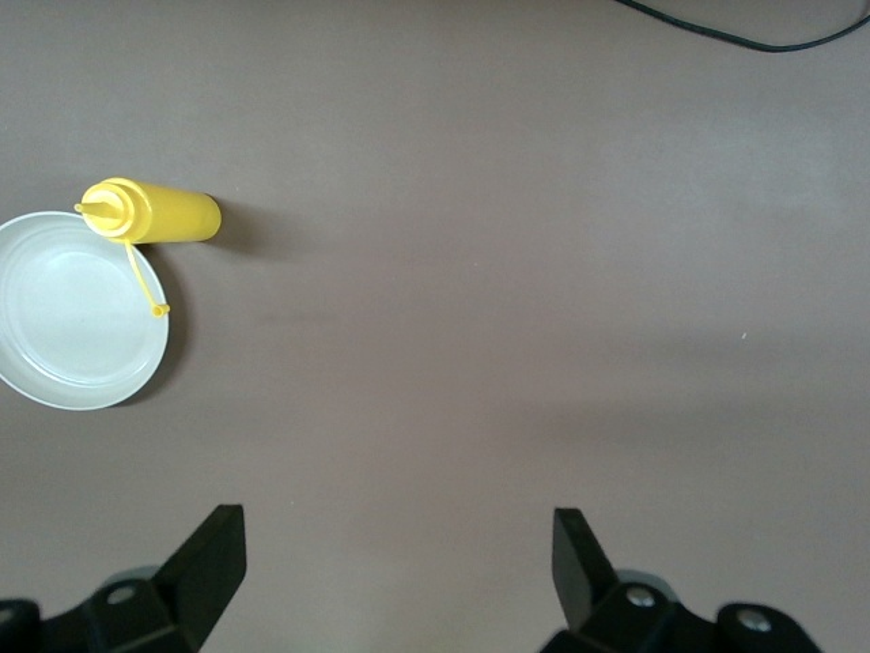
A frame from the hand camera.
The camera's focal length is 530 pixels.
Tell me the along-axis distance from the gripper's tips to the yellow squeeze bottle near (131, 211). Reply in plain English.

Measured along the approach axis, the fingertips are short of the yellow squeeze bottle near (131, 211) by 8.9 in.

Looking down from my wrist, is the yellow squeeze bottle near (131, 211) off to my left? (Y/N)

Y.

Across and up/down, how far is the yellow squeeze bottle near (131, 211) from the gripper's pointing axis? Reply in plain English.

The sideways and vertical offset from the gripper's axis to the yellow squeeze bottle near (131, 211) is 8.1 in to the left and 4.7 in up.

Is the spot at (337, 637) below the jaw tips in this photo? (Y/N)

Y.

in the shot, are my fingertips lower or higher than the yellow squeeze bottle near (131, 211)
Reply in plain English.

In the shot, the fingertips appear lower than the yellow squeeze bottle near (131, 211).

